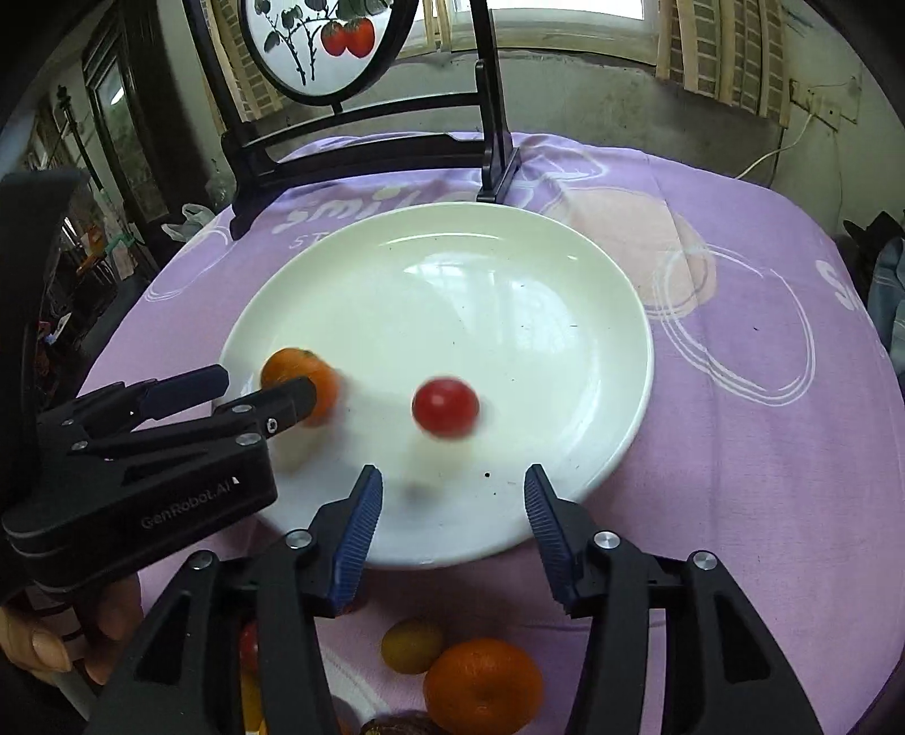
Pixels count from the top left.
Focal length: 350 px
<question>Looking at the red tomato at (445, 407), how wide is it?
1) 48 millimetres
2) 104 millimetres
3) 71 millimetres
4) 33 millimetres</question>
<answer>4</answer>
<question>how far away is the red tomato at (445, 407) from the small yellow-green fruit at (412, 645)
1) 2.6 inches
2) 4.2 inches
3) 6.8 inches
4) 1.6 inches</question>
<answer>2</answer>
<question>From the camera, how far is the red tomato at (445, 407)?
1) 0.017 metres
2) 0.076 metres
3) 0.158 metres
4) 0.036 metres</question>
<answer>3</answer>
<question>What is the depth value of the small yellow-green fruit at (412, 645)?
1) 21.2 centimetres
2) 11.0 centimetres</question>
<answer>2</answer>
